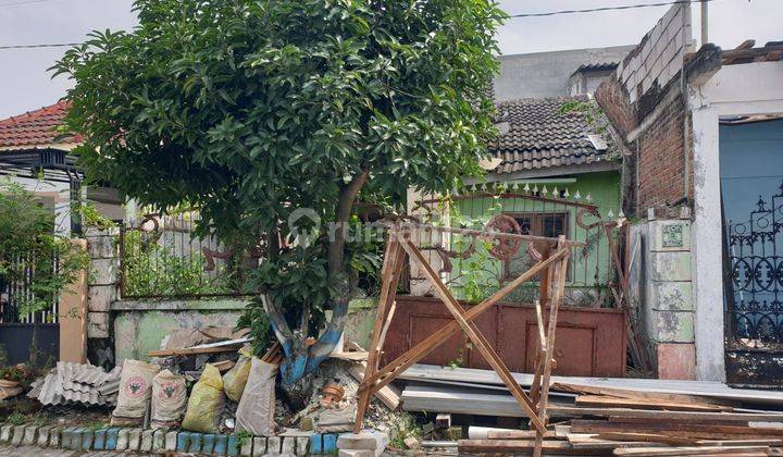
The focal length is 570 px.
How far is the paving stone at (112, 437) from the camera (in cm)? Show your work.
Opposite edges: (113, 427), (109, 450)
True size ≈ 20.9 cm
Apparent size = √((113 − 109)² + (450 − 427)²) = 23 px
Distance from the camera = focal length × true size ÷ apparent size = 570 × 20.9 ÷ 23 = 518.0 cm
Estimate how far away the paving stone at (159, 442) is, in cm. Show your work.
Opposite edges: (158, 429), (158, 453)
True size ≈ 21.2 cm
Apparent size = 453 − 429 = 24 px
Distance from the camera = focal length × true size ÷ apparent size = 570 × 21.2 ÷ 24 = 503.5 cm
